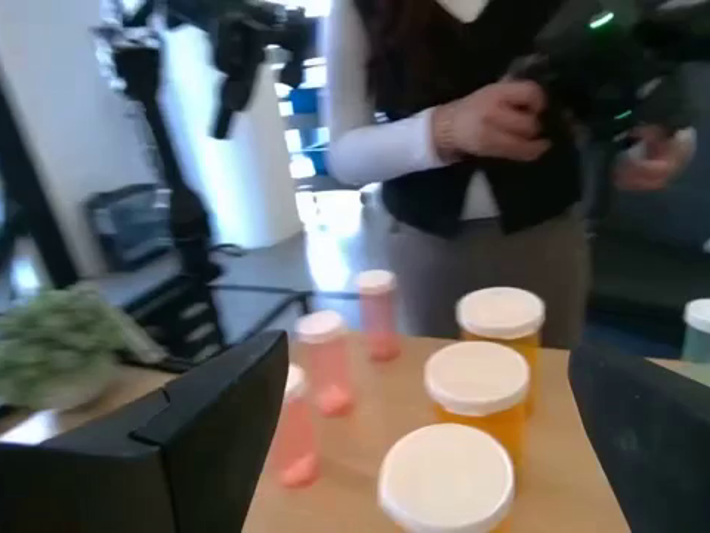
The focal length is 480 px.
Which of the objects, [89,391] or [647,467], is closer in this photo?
[647,467]

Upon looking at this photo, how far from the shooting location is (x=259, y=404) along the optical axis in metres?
0.087

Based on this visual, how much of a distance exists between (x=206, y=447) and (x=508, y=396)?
19.5 cm

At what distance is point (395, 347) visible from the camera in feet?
1.360

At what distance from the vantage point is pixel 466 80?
486 mm

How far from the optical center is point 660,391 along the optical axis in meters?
0.072

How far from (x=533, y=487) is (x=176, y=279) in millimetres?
777

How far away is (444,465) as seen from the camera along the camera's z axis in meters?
0.190

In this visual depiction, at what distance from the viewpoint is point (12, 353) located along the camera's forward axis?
57.9 cm

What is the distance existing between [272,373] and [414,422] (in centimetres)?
25.2

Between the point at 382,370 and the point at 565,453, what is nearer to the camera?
the point at 565,453

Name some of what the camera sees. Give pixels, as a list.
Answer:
- person (479, 133)

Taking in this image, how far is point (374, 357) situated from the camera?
0.420 m

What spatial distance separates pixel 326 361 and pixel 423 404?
82 millimetres

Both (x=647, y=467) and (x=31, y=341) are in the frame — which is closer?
(x=647, y=467)

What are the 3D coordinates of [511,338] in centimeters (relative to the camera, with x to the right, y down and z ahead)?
(10.0, 4.6, 30.1)

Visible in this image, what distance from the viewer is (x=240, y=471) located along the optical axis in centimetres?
8.1

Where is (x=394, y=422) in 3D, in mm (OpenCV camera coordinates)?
(27, 108, 328)
